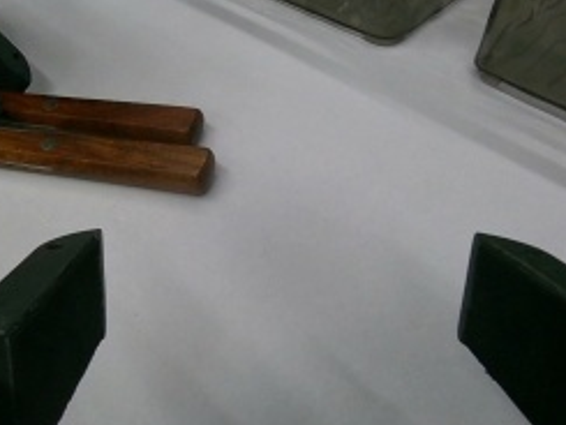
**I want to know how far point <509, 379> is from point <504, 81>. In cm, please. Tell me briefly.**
The straight-line distance between point <509, 379> and point <504, 81> is 14.5 centimetres.

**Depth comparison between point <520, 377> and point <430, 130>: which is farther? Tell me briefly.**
Measured from the camera, the farther of point <520, 377> and point <430, 130> is point <430, 130>.

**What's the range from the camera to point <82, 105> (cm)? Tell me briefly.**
Looking through the camera, point <82, 105> is about 18.5 centimetres away.

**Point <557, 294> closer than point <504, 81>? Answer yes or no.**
yes

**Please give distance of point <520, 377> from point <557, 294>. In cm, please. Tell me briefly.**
Between point <520, 377> and point <557, 294>, the distance is 1.7 centimetres.

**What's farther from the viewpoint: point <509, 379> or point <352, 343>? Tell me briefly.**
For point <509, 379> versus point <352, 343>, the deeper object is point <352, 343>.

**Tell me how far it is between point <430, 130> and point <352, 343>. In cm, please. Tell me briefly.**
The distance of point <430, 130> from point <352, 343> is about 9.0 centimetres.

